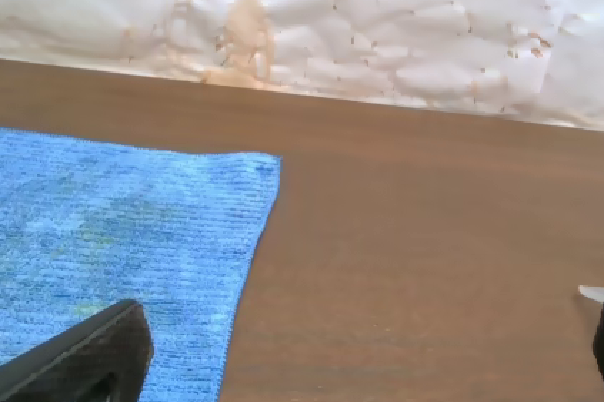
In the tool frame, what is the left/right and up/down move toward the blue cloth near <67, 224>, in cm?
Left: 23.0 cm / down: 12.2 cm
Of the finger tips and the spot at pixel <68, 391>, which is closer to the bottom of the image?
The spot at pixel <68, 391>
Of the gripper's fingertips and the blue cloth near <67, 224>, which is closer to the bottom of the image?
The gripper's fingertips
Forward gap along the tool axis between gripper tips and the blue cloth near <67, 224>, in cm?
Approx. 19.6 cm
